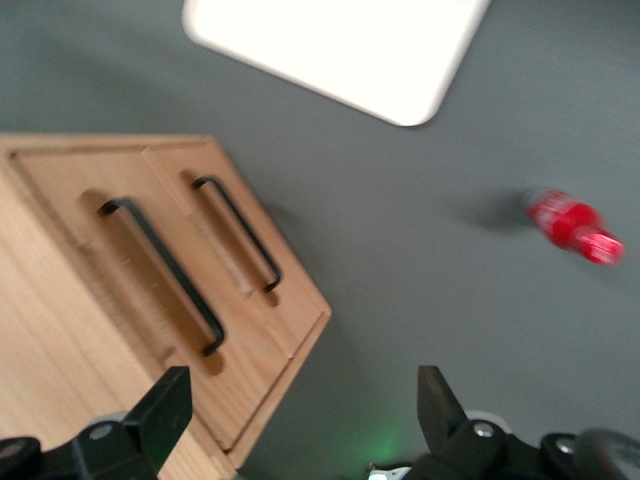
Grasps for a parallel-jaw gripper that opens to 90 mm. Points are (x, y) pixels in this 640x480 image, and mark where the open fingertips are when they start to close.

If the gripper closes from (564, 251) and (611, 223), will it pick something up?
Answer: Yes

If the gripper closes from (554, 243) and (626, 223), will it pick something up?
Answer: Yes

